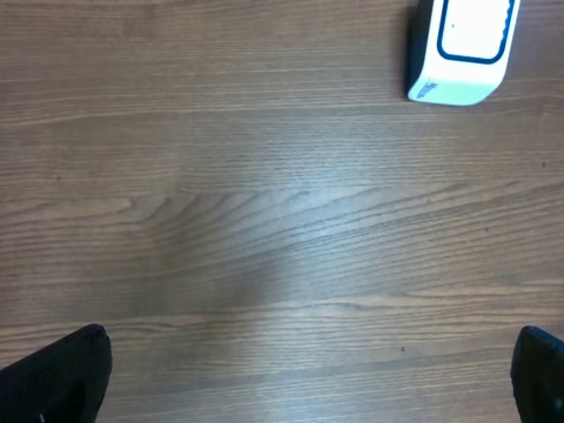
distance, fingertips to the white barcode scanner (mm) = 386
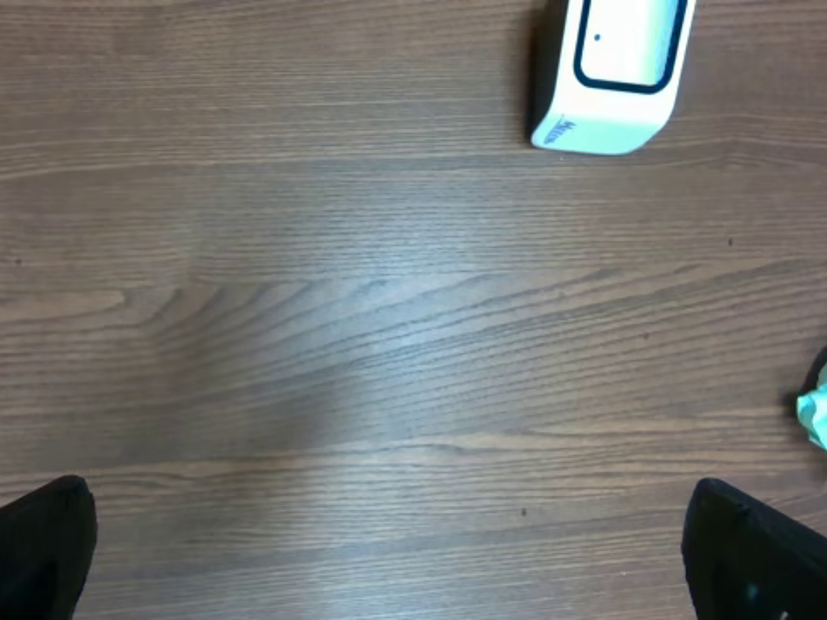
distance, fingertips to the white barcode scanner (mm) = 384
